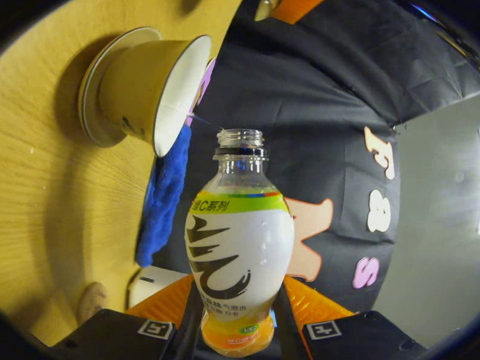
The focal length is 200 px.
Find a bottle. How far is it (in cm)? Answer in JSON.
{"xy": [240, 219], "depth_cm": 8.2}
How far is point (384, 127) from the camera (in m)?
1.019
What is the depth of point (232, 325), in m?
0.094
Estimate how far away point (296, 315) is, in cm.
7.9
